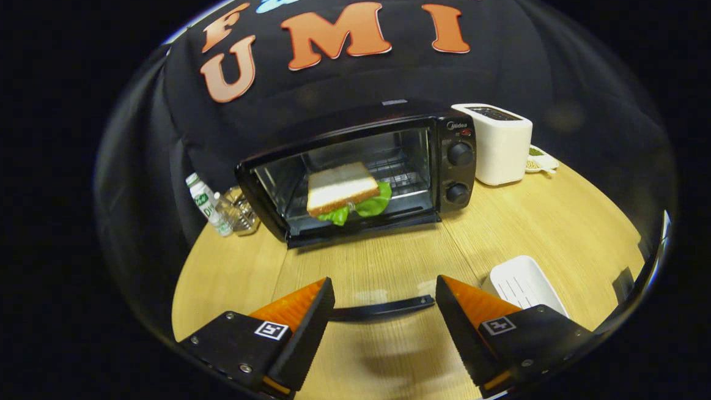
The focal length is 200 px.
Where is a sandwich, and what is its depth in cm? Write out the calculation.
Location: (346, 190)
Edges: (307, 204), (388, 183)
Apparent size = sqrt((388 - 307)^2 + (204 - 183)^2) = 84 px
Real size: about 12.0 cm
Distance from the camera = focal length * real size / apparent size = 200 * 12.0 / 84 = 28.6 cm
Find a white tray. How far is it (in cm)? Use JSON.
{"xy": [517, 282], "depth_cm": 18.7}
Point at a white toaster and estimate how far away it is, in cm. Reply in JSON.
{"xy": [504, 129], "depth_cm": 28.8}
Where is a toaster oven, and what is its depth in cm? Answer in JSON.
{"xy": [400, 152], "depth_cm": 47.1}
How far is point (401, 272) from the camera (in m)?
0.26
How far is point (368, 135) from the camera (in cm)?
22.8
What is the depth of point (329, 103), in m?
0.59
